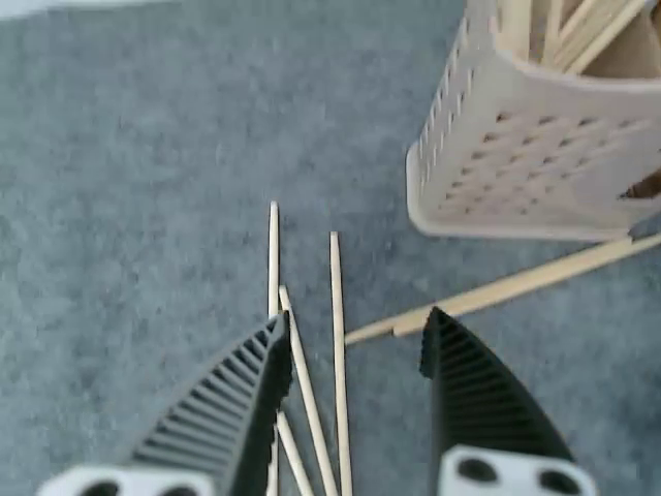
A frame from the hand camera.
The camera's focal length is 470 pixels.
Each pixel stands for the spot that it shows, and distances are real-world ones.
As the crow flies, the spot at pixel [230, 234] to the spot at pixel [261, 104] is ten centimetres.
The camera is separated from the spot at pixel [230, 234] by thirty centimetres.
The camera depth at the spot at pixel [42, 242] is twenty-nine centimetres.
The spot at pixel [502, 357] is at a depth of twenty-eight centimetres.
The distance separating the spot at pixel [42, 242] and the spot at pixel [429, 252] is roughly twenty-four centimetres.
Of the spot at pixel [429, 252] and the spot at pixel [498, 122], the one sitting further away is the spot at pixel [429, 252].
